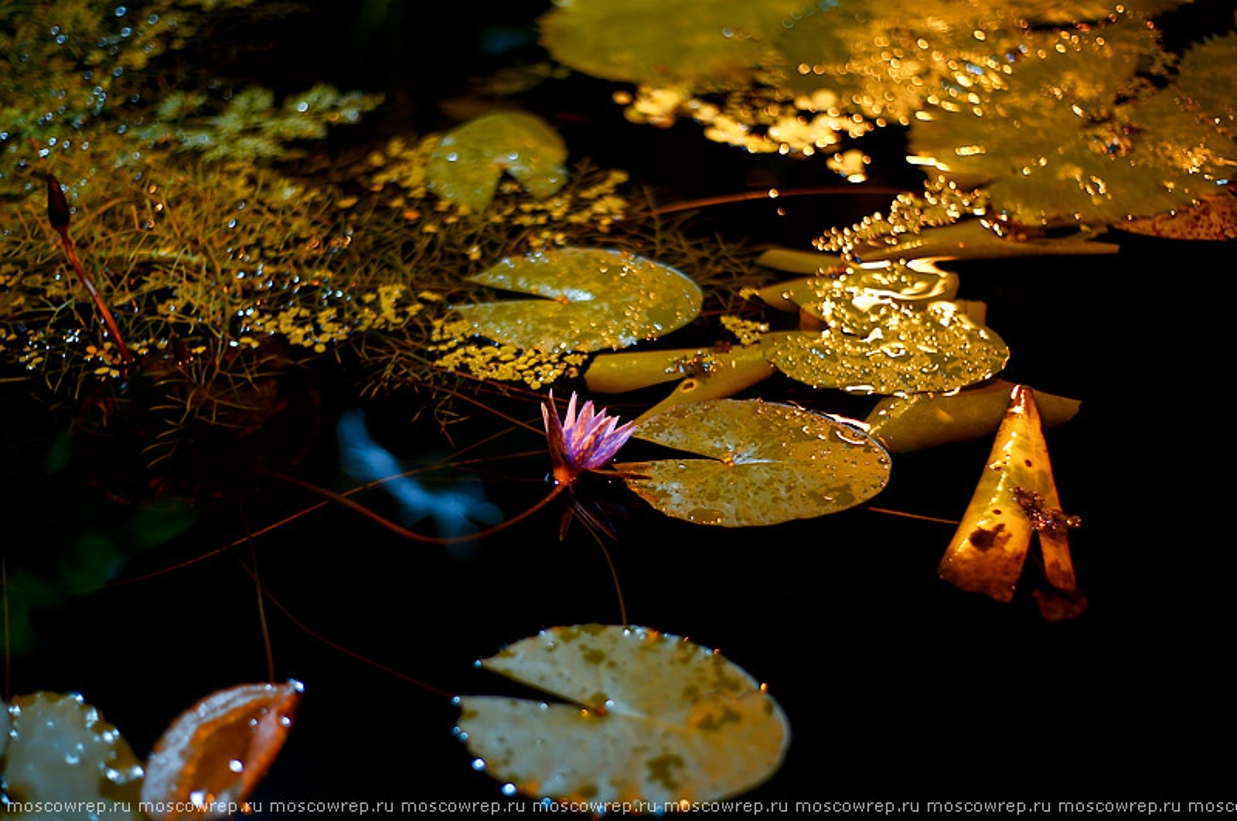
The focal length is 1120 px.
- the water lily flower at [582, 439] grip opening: 6 centimetres.
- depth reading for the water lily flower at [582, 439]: 80 centimetres.
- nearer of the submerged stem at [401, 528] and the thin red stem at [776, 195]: The submerged stem.
